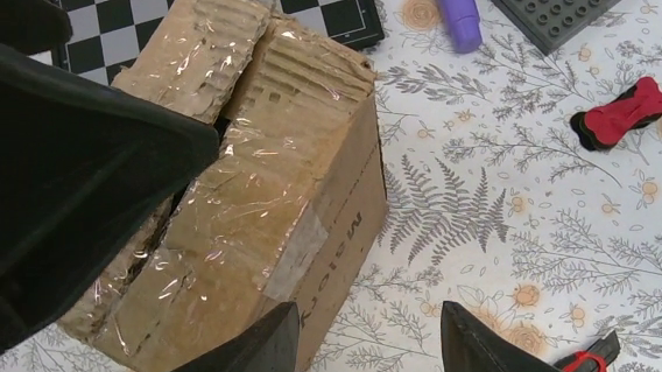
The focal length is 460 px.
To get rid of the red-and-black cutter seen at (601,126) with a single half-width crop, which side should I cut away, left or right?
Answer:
right
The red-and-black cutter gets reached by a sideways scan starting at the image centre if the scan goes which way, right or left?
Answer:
right
